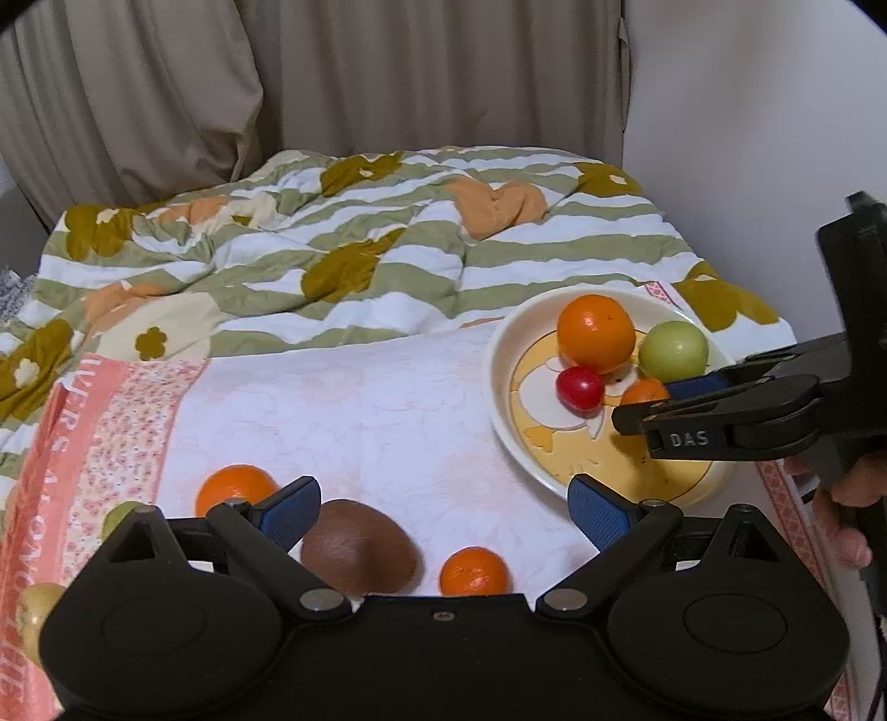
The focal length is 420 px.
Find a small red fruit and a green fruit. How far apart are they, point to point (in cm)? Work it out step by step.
Small red fruit: at (580, 386), depth ≈ 26.4 cm
Green fruit: at (672, 351), depth ≈ 25.4 cm
Gap in the image plane ≈ 7.2 cm
Depth gap = 26.4 − 25.4 = 1.0 cm
Total distance = √(gap in the image plane² + depth gap²) = √(7.2² + 1.0²) = 7.3 cm
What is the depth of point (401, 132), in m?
1.146
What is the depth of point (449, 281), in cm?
65.0
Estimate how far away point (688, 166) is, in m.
0.807
